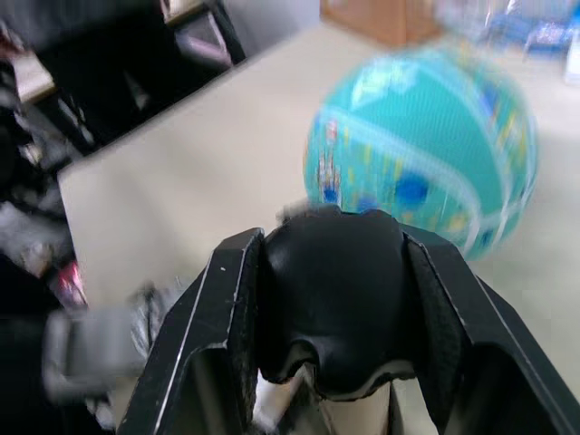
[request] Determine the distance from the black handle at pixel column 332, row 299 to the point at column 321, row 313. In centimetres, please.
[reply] 0.3 cm
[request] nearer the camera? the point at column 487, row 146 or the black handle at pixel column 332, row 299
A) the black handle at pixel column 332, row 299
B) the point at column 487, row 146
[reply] A)
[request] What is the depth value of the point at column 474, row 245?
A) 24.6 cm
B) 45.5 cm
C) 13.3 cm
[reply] A)
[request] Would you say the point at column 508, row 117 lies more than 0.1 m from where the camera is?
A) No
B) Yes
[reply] B)
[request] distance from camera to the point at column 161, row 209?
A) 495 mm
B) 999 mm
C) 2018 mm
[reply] A)
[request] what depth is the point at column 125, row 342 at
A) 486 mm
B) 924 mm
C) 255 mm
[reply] C)
